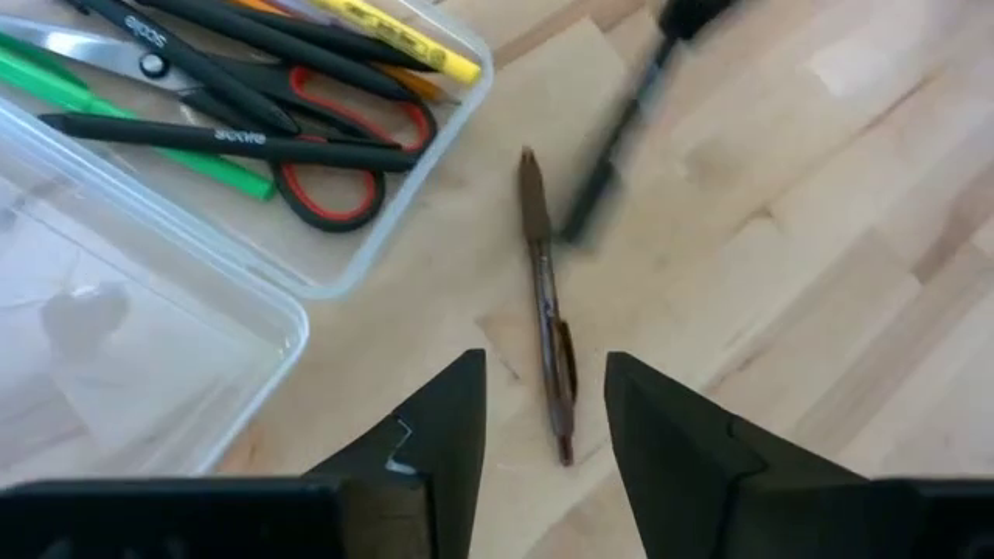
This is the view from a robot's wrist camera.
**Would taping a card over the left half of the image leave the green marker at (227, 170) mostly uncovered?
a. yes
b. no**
b. no

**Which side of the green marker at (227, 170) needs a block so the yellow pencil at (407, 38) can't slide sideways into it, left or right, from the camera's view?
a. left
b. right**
b. right

